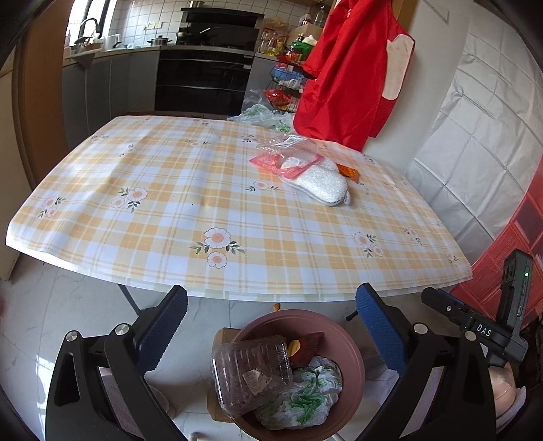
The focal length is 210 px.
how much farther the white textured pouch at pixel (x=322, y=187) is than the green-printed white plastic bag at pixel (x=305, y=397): 14.2 centimetres
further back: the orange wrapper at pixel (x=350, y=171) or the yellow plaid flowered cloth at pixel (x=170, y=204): the orange wrapper
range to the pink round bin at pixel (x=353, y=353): 32.3 centimetres
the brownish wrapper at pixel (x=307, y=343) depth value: 35.8 centimetres
